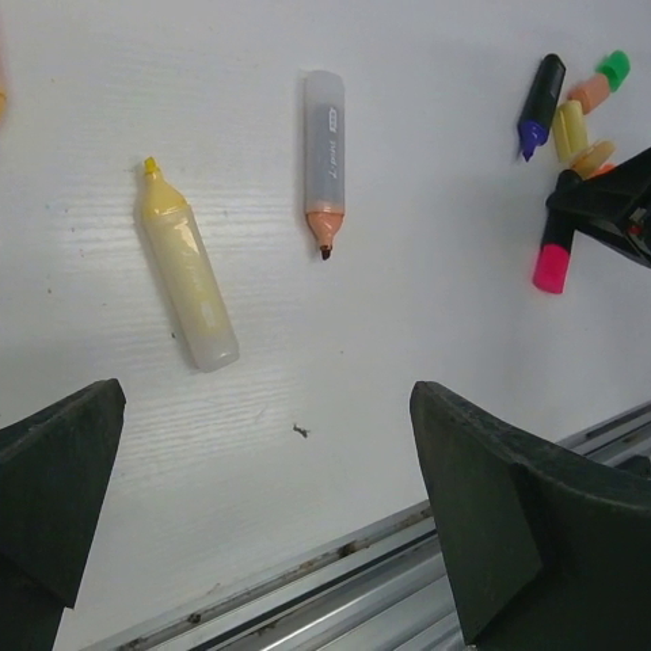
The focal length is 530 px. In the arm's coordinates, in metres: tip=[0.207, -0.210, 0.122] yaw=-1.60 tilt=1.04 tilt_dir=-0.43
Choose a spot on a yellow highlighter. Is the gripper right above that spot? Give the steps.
Yellow highlighter: at (167, 217)
Going straight down, the gripper lands at: (137, 375)
Error right in the picture ≈ 0.009 m
Error up in the picture ≈ 0.071 m
Picture right, in the arm's axes = (cos(yaw), sin(yaw)) = (cos(-1.60), sin(-1.60)) = (-0.029, -1.000)
Picture up, in the arm's axes = (-sin(yaw), cos(yaw)) = (1.000, -0.029)
Move = error right × picture right + error up × picture up = 0.009 × (-0.029, -1.000) + 0.071 × (1.000, -0.029) = (0.071, -0.011) m
New position = tip + move = (0.207, -0.210) + (0.071, -0.011) = (0.278, -0.221) m
Length of the move = √(0.071² + (-0.011)²) = 0.072 m
Lined up (within 0.02 m)? 0.072 ≥ 0.02, so no
